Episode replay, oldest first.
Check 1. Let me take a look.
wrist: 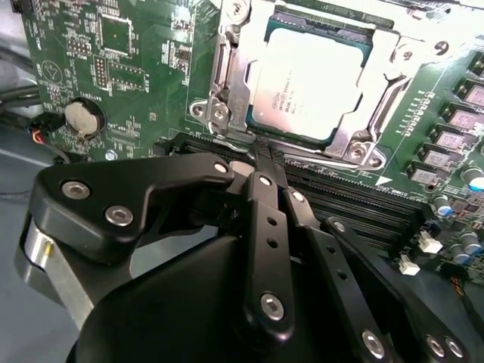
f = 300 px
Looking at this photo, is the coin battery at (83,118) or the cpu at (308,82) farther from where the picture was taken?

coin battery

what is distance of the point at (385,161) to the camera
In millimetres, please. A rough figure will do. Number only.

149

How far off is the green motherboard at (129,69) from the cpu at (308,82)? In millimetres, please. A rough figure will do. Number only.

90

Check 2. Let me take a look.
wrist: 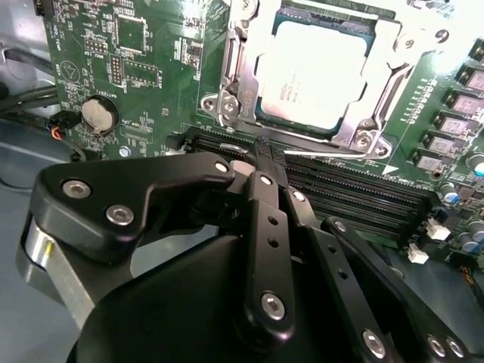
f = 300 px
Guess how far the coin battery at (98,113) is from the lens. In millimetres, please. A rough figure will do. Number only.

176

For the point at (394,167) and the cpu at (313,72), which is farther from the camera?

point at (394,167)

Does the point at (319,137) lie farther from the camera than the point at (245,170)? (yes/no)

yes

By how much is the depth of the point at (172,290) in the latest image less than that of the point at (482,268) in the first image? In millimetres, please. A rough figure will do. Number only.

112

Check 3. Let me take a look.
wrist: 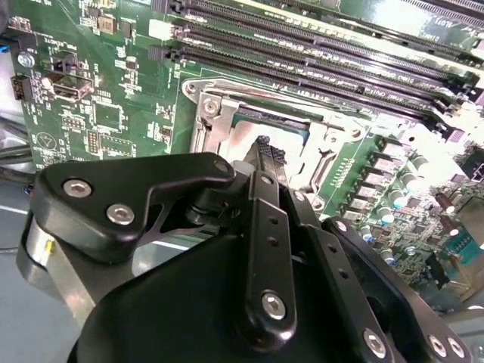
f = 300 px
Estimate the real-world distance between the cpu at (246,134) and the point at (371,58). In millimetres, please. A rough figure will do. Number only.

72

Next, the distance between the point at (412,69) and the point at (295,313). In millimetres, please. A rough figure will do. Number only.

135

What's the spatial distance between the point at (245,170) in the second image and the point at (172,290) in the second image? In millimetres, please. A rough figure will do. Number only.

72

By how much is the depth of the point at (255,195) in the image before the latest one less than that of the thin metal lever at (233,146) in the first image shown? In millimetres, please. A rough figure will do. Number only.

58

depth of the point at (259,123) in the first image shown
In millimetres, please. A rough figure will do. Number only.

146

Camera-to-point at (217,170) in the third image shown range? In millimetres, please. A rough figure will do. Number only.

109

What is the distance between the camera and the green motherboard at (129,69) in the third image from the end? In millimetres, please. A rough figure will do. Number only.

151

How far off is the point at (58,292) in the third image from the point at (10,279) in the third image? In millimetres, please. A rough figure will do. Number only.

137

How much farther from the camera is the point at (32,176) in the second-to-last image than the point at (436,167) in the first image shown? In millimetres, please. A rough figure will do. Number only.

43

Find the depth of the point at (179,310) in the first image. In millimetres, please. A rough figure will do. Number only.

61

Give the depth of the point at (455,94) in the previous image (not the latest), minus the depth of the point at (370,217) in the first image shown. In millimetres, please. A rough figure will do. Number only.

-39

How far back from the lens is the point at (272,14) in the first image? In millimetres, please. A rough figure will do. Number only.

118

